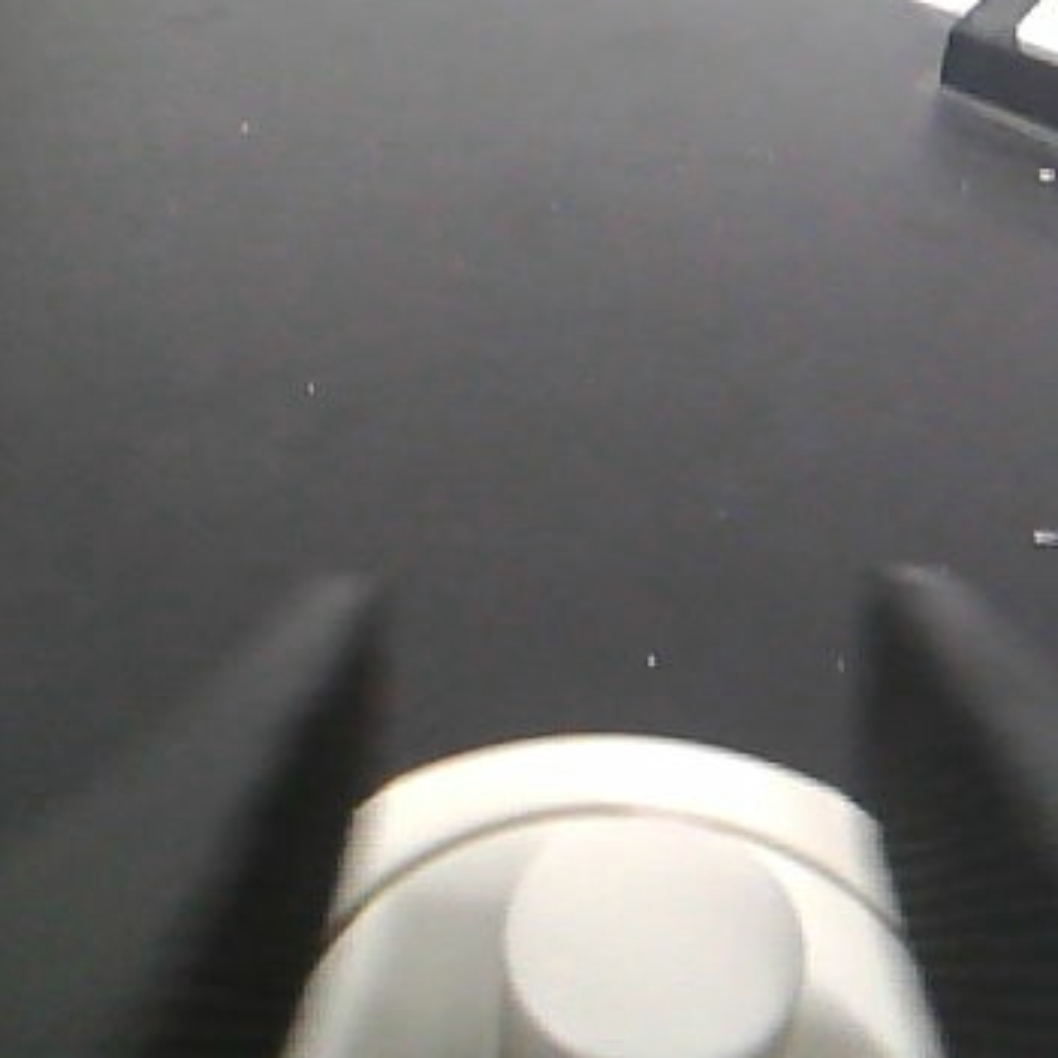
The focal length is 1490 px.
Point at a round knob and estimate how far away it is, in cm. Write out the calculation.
Position in the image: (655, 944)
Endpoints: (504, 950), (803, 950)
Size in pixels = 803 - 504 = 299 px
Physical size ≈ 2.2 cm
Depth = focal length × physical size / size in pixels = 1490 × 2.2 / 299 = 11.0 cm
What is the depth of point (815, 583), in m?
0.312
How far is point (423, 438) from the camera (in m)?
0.348
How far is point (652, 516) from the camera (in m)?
0.328
